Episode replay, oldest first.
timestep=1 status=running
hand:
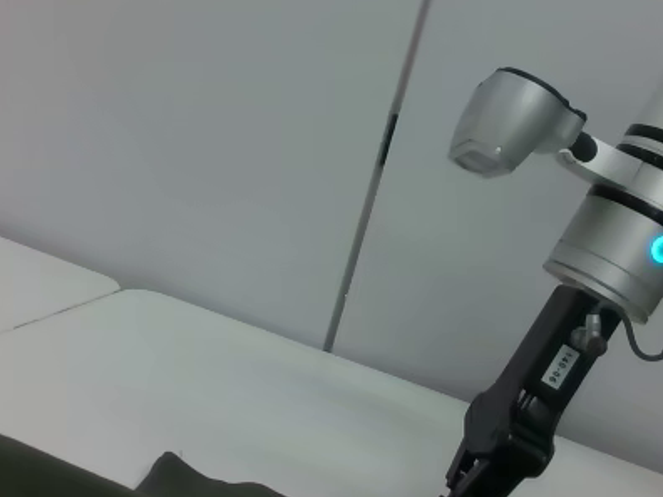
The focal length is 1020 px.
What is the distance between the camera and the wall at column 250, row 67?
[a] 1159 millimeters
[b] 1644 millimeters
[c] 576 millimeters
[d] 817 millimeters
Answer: [d]
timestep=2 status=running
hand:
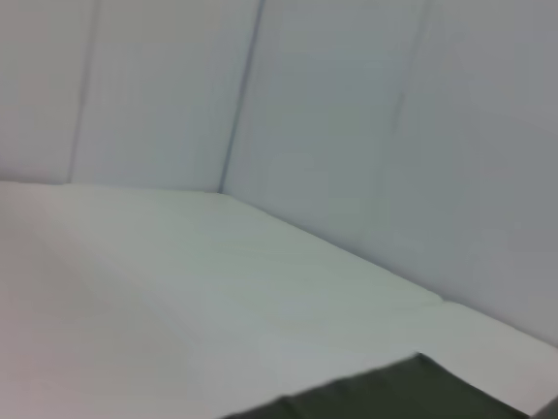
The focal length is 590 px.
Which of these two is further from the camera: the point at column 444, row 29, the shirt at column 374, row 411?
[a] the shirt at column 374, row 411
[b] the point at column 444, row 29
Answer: [b]
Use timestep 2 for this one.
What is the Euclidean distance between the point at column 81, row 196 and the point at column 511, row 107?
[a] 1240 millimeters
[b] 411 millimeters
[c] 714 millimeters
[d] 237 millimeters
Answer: [c]
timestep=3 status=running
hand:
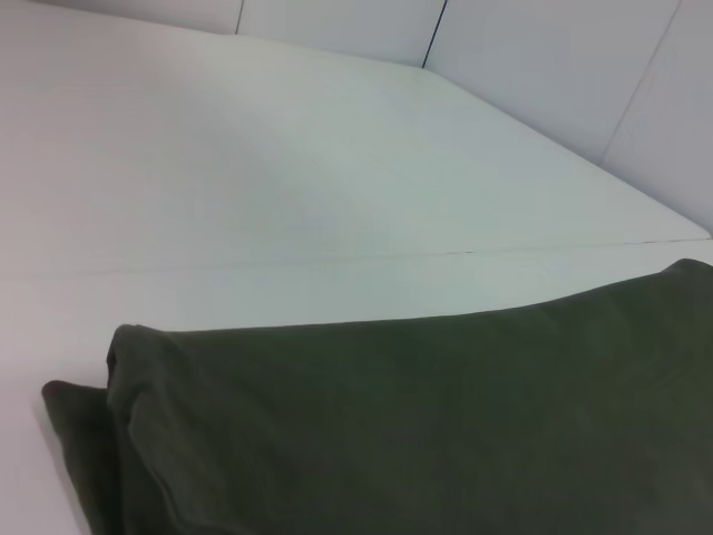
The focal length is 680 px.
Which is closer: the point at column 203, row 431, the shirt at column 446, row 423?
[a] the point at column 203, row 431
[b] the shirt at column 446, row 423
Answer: [a]
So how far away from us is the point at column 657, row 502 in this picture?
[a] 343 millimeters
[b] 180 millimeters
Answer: [a]
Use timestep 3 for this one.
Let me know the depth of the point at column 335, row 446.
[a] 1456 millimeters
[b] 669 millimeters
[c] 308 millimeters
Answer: [c]
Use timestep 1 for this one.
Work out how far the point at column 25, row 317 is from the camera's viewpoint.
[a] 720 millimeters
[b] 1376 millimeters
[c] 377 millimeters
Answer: [a]
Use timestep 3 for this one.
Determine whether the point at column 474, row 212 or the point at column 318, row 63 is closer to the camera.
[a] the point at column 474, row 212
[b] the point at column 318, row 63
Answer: [a]
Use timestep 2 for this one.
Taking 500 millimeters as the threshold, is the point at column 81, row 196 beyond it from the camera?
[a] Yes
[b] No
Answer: [a]
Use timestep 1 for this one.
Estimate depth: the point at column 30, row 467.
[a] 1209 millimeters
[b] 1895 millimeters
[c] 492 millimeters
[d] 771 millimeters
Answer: [c]
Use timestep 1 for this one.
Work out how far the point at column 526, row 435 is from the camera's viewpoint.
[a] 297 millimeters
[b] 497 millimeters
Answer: [b]
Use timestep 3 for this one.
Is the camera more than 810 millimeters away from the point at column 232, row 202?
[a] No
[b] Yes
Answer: [a]
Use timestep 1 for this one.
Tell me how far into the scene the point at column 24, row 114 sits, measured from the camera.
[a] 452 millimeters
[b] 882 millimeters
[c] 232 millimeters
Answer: [b]
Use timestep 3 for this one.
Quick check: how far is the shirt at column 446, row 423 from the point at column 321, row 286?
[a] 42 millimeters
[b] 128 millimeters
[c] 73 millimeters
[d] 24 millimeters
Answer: [b]
